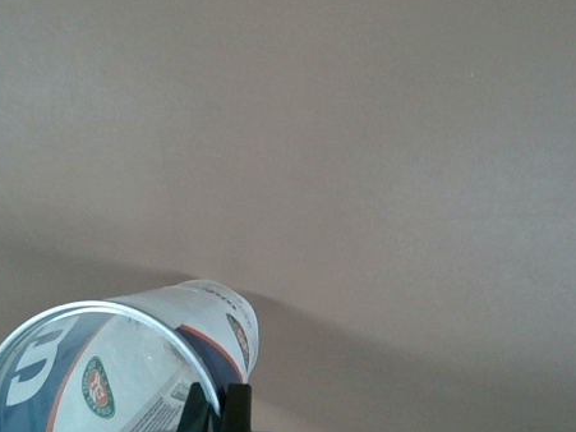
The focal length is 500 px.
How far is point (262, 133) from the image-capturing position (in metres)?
0.372

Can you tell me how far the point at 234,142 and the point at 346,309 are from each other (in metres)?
0.150

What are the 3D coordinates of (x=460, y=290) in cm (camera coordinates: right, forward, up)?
(12.5, 36.8, -5.5)

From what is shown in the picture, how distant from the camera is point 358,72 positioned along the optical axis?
0.371m

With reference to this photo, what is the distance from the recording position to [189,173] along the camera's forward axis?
14.67 inches

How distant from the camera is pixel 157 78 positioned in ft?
1.226

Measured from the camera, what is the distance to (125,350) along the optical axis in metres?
0.225

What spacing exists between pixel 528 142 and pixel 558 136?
2.1 centimetres

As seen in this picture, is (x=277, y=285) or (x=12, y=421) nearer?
(x=12, y=421)

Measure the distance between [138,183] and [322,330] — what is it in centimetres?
17.8

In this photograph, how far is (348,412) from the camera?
368mm

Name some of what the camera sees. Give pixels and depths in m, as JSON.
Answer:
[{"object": "tennis can", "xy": [113, 386], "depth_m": 0.214}]

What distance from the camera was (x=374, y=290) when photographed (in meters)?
0.369

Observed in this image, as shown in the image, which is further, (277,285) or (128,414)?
(277,285)

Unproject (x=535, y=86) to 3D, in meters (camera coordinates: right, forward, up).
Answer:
(0.175, 0.368, 0.091)

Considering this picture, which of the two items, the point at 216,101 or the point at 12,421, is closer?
the point at 12,421

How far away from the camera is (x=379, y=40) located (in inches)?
14.60

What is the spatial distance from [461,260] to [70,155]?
0.999ft
